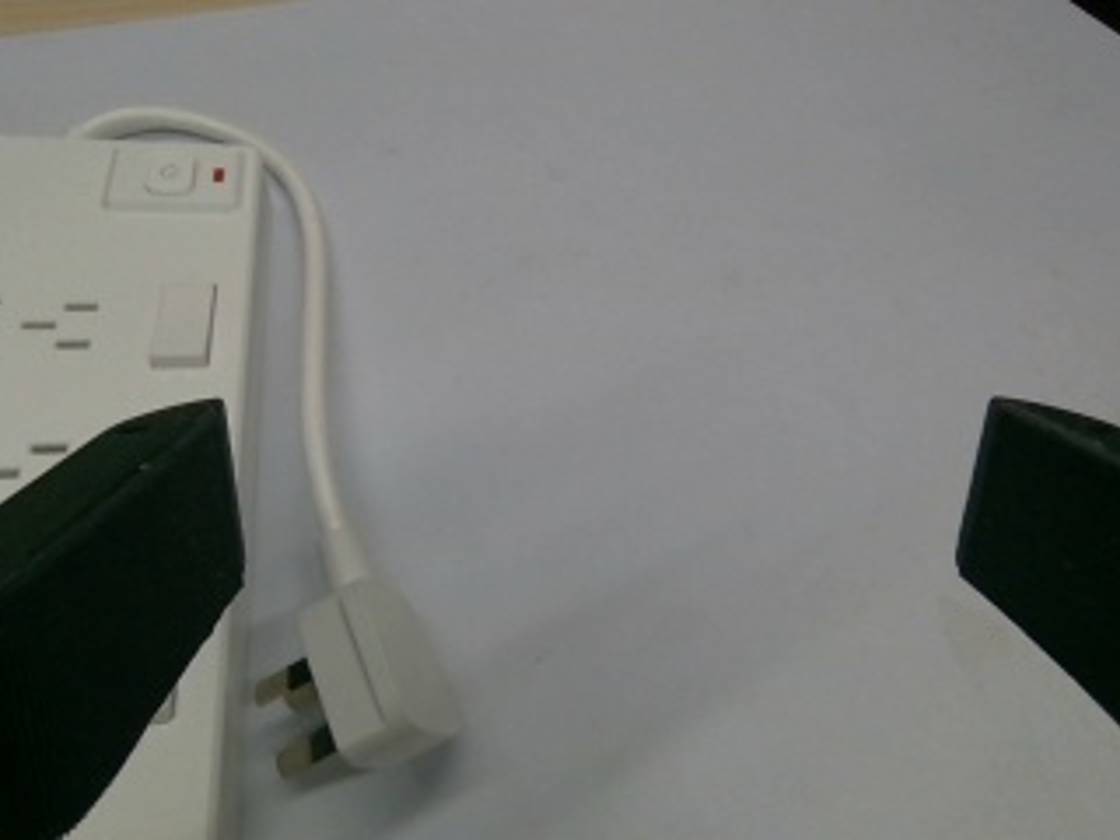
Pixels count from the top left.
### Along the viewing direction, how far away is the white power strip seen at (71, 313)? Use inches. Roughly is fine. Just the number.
8

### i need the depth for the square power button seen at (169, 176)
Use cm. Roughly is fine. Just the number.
23

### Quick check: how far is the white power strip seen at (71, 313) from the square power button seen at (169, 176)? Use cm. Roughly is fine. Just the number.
6

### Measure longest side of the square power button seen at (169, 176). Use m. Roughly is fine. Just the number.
0.04

